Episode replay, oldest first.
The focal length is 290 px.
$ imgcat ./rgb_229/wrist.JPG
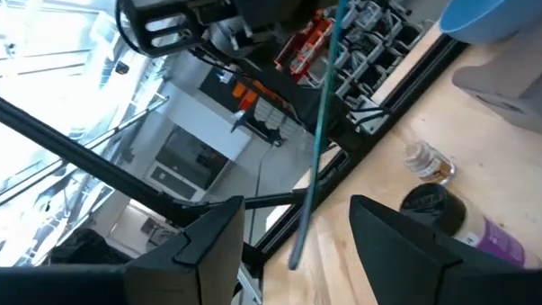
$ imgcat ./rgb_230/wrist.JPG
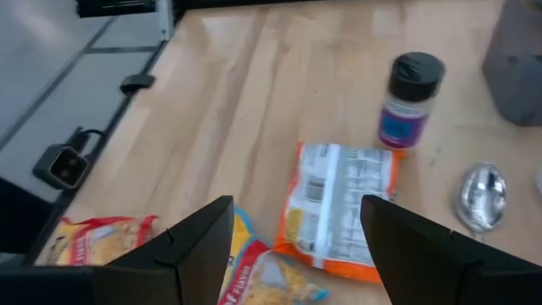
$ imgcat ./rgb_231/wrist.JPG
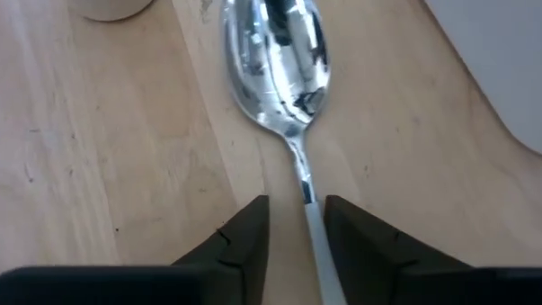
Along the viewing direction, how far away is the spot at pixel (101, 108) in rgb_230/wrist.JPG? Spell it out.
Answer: One hundred seventy-seven centimetres
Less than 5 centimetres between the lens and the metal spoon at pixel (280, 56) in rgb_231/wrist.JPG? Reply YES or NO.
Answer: NO
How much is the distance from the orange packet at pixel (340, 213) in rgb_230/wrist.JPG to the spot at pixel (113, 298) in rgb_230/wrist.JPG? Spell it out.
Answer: Twenty-four centimetres
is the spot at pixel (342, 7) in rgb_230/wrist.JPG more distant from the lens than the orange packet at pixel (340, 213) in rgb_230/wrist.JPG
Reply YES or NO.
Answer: YES
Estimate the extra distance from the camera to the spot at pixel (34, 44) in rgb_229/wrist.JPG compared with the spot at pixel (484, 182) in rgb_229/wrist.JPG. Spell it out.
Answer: Two hundred seventy-one centimetres
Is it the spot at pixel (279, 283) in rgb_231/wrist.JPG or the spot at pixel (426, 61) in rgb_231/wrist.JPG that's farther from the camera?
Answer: The spot at pixel (426, 61) in rgb_231/wrist.JPG
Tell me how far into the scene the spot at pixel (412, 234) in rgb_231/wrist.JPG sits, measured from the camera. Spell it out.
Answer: Eleven centimetres
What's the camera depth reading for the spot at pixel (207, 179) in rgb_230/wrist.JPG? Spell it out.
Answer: Thirty-five centimetres
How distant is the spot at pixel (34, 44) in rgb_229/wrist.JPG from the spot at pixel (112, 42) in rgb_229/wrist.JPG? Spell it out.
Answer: Eighty-five centimetres
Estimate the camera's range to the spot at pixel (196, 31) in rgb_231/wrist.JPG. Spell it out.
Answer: Thirteen centimetres
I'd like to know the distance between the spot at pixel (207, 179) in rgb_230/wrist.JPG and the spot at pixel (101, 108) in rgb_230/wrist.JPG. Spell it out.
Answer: One hundred seventy-four centimetres
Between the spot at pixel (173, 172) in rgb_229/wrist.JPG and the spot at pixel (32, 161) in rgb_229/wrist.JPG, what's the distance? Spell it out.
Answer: One hundred eighty-six centimetres
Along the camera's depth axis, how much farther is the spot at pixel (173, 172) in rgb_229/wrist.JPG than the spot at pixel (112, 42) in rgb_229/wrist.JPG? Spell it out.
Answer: One hundred sixteen centimetres
